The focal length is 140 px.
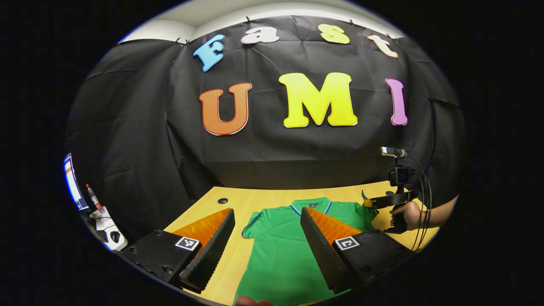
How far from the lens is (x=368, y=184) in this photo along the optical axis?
0.55 meters

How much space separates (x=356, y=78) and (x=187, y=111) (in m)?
0.91

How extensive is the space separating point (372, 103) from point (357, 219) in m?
0.58

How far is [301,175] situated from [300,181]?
0.03 m

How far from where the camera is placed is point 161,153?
0.58 meters

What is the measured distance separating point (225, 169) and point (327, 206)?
1.717ft

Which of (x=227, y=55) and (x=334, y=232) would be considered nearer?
(x=334, y=232)

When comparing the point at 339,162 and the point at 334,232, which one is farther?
the point at 339,162

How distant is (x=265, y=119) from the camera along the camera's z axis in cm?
57.9

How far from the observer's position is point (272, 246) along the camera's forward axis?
0.29m

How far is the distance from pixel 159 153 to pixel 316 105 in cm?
85.4

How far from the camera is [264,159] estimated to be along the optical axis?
0.62 metres

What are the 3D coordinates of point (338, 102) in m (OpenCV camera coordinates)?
(0.295, -0.259, 0.506)

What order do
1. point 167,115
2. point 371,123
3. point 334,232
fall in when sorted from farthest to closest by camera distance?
point 167,115, point 371,123, point 334,232

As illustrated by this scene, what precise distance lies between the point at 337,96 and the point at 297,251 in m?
0.66

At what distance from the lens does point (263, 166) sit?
2.079ft

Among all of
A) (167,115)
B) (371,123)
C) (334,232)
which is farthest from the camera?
(167,115)

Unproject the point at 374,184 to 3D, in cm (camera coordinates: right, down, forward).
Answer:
(52.8, 17.5, 52.7)

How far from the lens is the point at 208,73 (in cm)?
57.5

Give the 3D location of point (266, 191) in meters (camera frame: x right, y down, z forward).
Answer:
(-0.021, 0.204, 0.636)

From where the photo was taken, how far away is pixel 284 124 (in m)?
0.57

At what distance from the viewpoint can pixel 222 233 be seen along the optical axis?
94 millimetres
